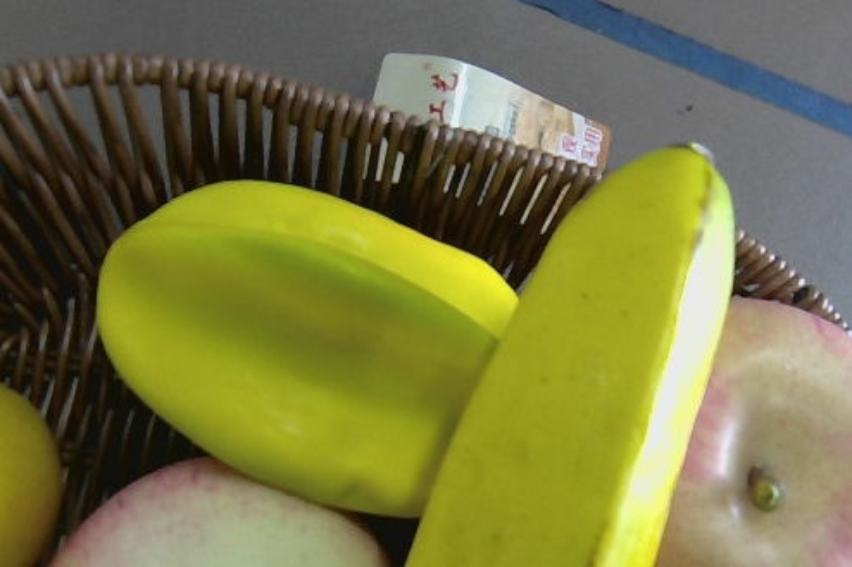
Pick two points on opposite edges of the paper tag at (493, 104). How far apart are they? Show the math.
Physical size ≈ 7.2 cm
Opposite edges: (379, 72), (610, 138)
Size in the image = √((610 − 379)² + (138 − 72)²) = 240 px
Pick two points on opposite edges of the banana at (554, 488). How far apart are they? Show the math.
Physical size ≈ 3.9 cm
Opposite edges: (444, 455), (663, 521)
Size in the image = √((663 − 444)² + (521 − 455)²) = 229 px
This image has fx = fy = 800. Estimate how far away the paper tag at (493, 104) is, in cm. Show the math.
Depth = focal length × physical size / size in the image = 800 × 7.2 / 240 = 24.0 cm
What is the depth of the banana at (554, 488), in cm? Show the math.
Depth = focal length × physical size / size in the image = 800 × 3.9 / 229 = 13.6 cm
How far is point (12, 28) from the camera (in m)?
0.216
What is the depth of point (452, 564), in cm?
13.4
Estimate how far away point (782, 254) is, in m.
0.252
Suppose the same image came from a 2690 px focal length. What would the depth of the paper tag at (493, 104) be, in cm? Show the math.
Depth = focal length × physical size / size in the image = 2690 × 7.2 / 240 = 80.7 cm
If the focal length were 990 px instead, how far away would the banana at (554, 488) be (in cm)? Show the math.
Depth = focal length × physical size / size in the image = 990 × 3.9 / 229 = 16.9 cm
